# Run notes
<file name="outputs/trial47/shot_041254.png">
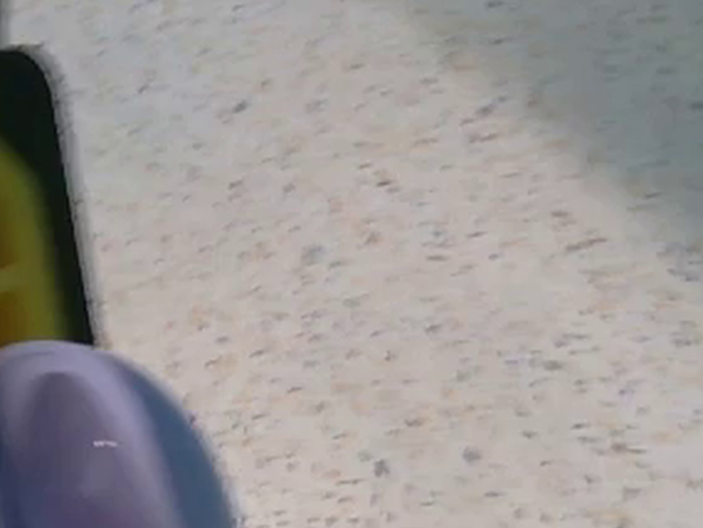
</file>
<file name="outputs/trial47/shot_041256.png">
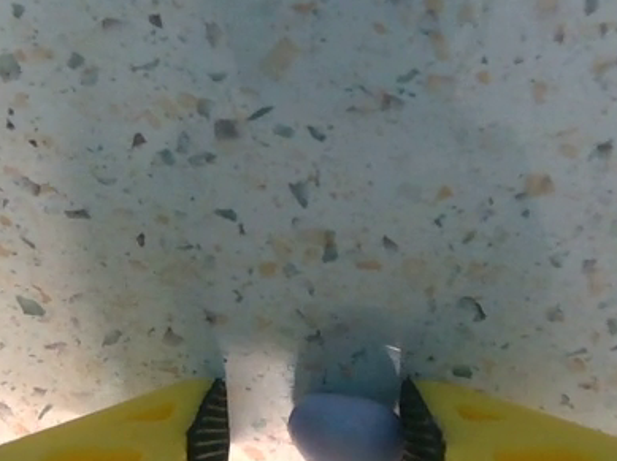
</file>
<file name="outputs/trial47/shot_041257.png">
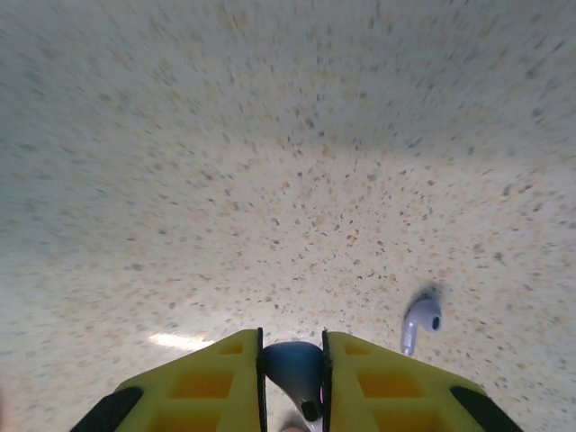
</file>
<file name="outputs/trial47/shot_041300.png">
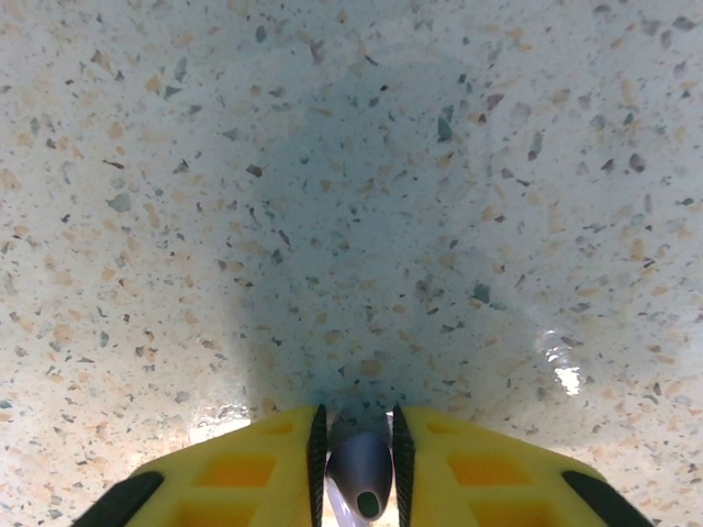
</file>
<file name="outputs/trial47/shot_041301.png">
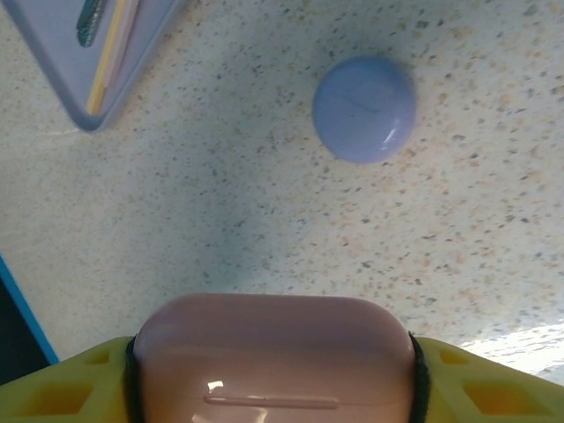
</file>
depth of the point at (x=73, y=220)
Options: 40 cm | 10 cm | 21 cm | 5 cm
40 cm
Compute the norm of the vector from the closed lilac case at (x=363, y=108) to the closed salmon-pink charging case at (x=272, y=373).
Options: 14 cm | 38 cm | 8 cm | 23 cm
14 cm
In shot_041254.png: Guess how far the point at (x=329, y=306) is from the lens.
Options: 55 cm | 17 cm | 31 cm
31 cm
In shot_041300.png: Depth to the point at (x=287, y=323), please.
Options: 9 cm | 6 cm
9 cm
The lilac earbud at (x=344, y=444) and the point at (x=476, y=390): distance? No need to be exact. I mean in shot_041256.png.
2 cm
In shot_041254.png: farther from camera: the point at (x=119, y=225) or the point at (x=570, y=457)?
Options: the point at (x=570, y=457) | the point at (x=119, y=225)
the point at (x=119, y=225)
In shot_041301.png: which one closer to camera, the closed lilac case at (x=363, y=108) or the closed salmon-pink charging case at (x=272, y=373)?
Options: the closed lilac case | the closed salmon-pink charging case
the closed salmon-pink charging case
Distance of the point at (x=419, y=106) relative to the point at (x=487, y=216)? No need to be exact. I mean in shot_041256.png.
2 cm
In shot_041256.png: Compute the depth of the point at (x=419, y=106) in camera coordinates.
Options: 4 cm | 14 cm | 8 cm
8 cm
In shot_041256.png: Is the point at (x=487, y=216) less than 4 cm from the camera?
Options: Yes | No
No
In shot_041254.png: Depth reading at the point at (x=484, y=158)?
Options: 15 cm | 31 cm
31 cm
